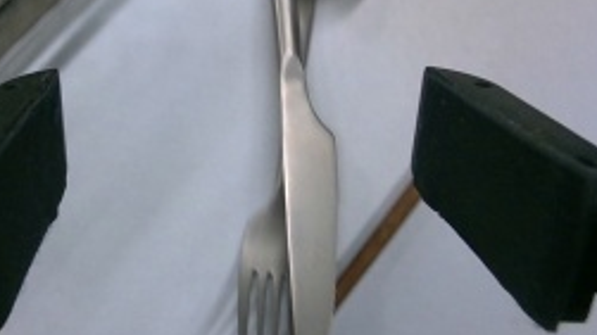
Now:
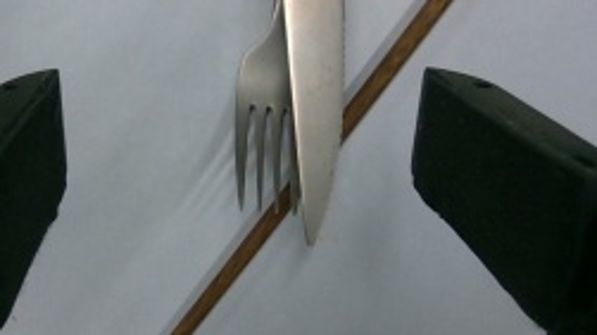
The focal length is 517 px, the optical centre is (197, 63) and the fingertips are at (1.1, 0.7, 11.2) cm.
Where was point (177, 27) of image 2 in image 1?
[189, 193]
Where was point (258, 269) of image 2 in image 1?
out of view
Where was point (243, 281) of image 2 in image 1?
out of view
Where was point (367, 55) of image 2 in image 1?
[358, 227]
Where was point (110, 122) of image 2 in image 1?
[126, 280]
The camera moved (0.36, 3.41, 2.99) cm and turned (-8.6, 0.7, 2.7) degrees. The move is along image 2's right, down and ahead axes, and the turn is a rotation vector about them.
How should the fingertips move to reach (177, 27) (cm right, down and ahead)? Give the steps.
Same point in image 1: (189, 193)
Lens distortion: small
Corrected for the turn = (189, 193) rotated by (8.6, -0.7, -2.7) degrees = (187, 113)
Disparity in y = 113 − 27 = 86 px
Pixels from centre = 113 − 63 = 50 px
Depth = (focal length × move down − pixels from centre × move ahead) / disparity = (517 × 3.41 − 50 × 2.99) / 86 = (1762.97 − 149.5) / 86 = 1613.47 / 86 = 18.8 cm
Right of the camera = (x − centre x) × depth / focal length = (177 − 197) × 18.8 / 517 = -0.7 cm
Down from the camera = (y − centre y) × depth / focal length = (27 − 63) × 18.8 / 517 = -1.3 cm
From the fingertips = (right, down, depth) − fingertips = (-0.7, -1.3, 18.8) − (1.1, 0.7, 11.2) = (-1.8, -2.0, 7.6) cm
Is that point where the fingertips would close? no
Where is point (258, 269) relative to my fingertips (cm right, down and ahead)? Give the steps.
Same point in image 1: out of view, so can't triangulate
Estimated depth ≈ 17.2 cm
Right of the camera = (x − centre x) × depth / focal length = (258 − 197) × 17.2 / 517 = 2.0 cm
Down from the camera = (y − centre y) × depth / focal length = (269 − 63) × 17.2 / 517 = 6.9 cm
From the fingertips = (right, down, depth) − fingertips = (2.0, 6.9, 17.2) − (1.1, 0.7, 11.2) = (0.9, 6.2, 6.0) cm
Is that point where the fingertips would close? no
